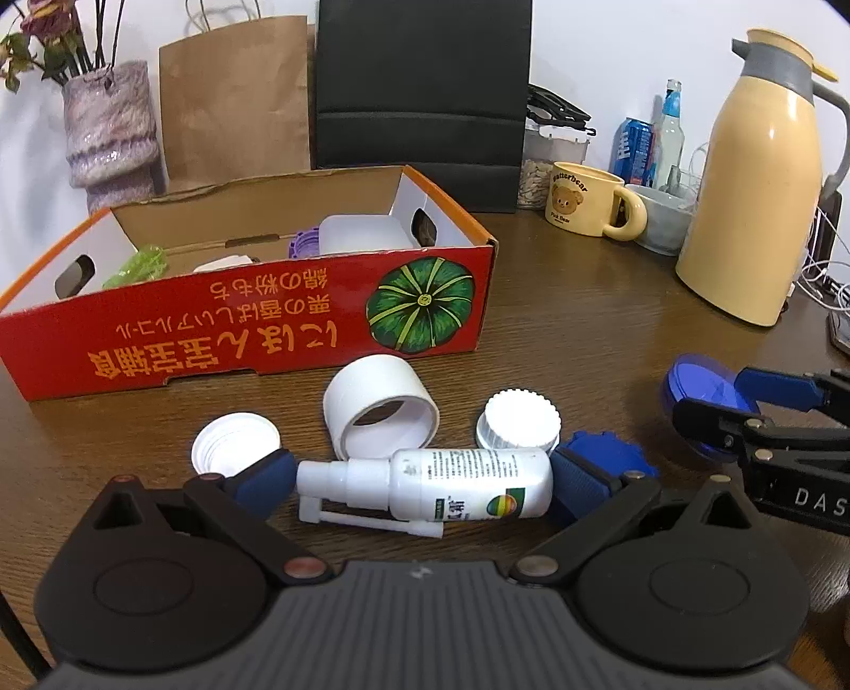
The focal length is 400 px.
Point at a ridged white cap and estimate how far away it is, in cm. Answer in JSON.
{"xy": [520, 420], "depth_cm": 17.6}
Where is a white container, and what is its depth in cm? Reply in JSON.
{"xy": [365, 232], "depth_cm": 26.2}
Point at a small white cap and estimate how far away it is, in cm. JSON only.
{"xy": [233, 443], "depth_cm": 15.5}
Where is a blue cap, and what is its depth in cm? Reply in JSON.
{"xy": [610, 451], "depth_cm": 16.1}
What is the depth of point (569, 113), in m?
0.423
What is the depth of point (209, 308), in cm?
17.6
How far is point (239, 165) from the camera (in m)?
0.412
